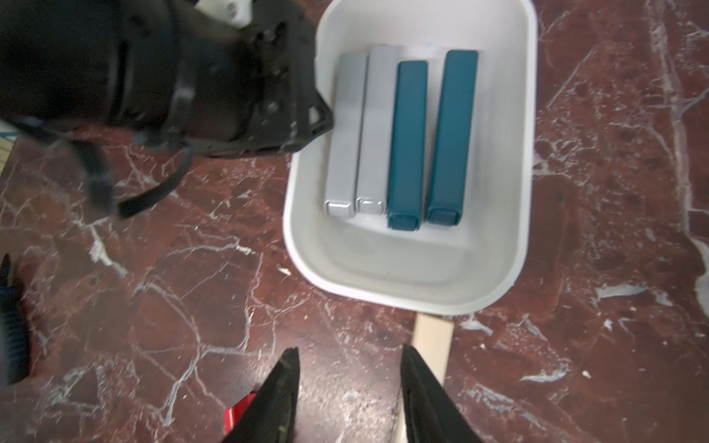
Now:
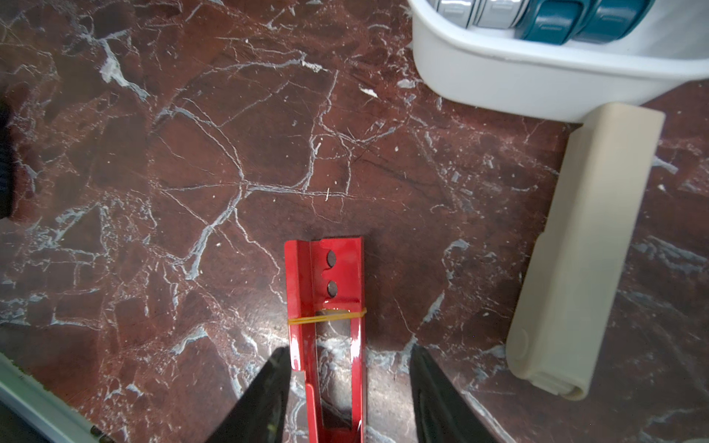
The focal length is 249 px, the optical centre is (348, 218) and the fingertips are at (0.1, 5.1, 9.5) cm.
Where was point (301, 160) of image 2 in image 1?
[240, 327]
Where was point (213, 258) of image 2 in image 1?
[181, 408]
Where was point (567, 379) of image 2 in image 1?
out of view
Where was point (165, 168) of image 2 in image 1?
[142, 334]
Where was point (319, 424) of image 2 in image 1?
out of view
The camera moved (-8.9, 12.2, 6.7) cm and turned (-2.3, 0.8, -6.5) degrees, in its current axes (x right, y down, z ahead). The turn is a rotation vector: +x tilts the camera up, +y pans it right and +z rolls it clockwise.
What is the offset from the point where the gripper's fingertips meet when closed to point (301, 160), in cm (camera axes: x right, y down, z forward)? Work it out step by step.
Match in image 1: (240, 327)
Lens distortion: small, but non-square pixels can throw off triangulation
Depth ≈ 19.1 cm
Right of the camera ≈ -3.6 cm
Down from the camera ≈ -4.1 cm
Offset = (right, down, depth) − fingertips = (-3.6, -4.1, 19.1) − (0.1, 5.1, 9.5) = (-3.7, -9.2, 9.6) cm
Between the fingers? no
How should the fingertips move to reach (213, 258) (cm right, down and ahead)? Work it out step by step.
Match in image 1: (181, 408)
Lens distortion: small, but non-square pixels can throw off triangulation
Depth ≈ 19.2 cm
Right of the camera ≈ -10.4 cm
Down from the camera ≈ 2.8 cm
Offset = (right, down, depth) − fingertips = (-10.4, 2.8, 19.2) − (0.1, 5.1, 9.5) = (-10.5, -2.3, 9.7) cm
Between the fingers? no
